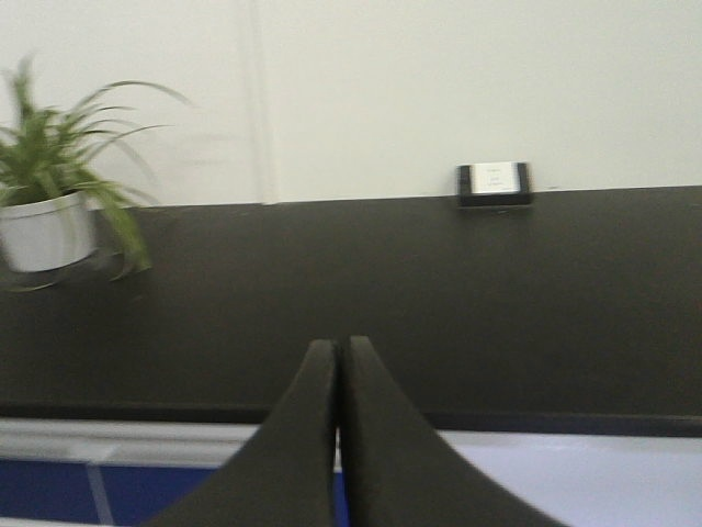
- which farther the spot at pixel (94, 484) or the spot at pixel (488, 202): The spot at pixel (488, 202).
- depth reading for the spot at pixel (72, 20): 114 cm.
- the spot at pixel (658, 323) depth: 65 cm.
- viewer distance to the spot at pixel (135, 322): 74 cm.
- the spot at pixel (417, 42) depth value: 110 cm.
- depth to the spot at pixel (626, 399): 53 cm.
